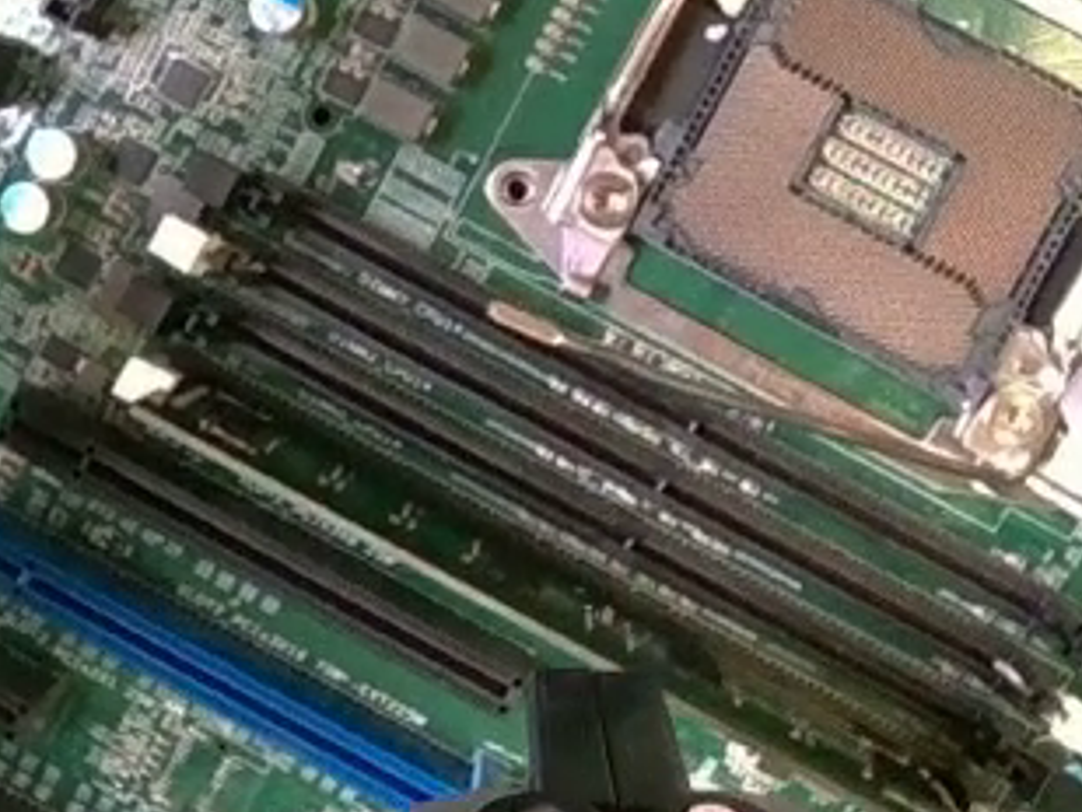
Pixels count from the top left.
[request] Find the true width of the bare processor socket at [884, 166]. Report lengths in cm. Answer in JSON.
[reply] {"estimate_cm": 5.8}
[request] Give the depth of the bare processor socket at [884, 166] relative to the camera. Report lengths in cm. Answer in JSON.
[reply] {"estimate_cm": 21.2}
